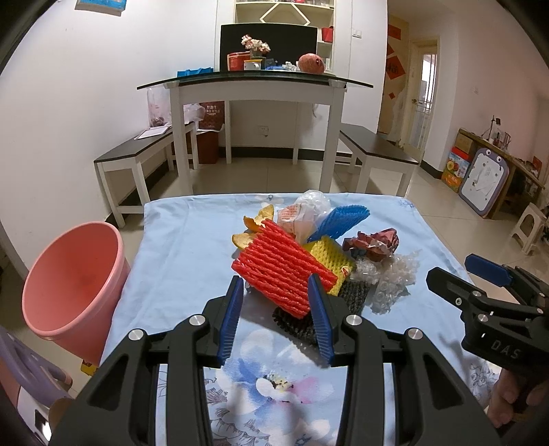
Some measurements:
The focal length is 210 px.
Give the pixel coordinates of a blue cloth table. 192,240
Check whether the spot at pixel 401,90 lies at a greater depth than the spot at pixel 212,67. Yes
